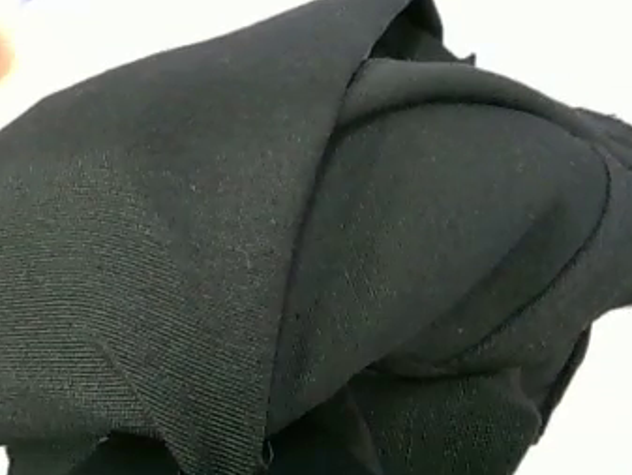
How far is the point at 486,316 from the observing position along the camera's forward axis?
127 mm

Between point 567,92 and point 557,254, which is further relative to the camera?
point 567,92

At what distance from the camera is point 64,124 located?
0.115 meters

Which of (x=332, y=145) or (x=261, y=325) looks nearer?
(x=261, y=325)

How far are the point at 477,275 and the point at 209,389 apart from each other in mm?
52

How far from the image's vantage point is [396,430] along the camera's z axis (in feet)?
0.394

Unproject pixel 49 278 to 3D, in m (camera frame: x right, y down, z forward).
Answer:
(-0.035, 0.005, 0.093)

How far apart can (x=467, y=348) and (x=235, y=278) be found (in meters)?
0.051

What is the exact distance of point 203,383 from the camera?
0.084m

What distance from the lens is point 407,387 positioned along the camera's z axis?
0.122 m

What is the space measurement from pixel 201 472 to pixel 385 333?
0.036m

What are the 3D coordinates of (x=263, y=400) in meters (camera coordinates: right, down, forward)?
(-0.006, 0.019, 0.084)

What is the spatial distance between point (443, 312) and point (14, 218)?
0.222 feet

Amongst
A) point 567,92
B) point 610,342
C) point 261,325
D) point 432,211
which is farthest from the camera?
point 567,92

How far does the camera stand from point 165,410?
0.082 m

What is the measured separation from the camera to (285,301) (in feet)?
0.317

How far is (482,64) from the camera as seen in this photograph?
0.777 metres

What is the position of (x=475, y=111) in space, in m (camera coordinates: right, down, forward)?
(0.027, -0.022, 0.131)

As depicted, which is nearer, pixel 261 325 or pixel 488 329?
pixel 261 325

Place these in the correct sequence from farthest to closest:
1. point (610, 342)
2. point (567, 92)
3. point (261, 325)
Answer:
1. point (567, 92)
2. point (610, 342)
3. point (261, 325)

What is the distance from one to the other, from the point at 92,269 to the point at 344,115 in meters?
0.049

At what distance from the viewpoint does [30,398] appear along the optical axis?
0.089 metres
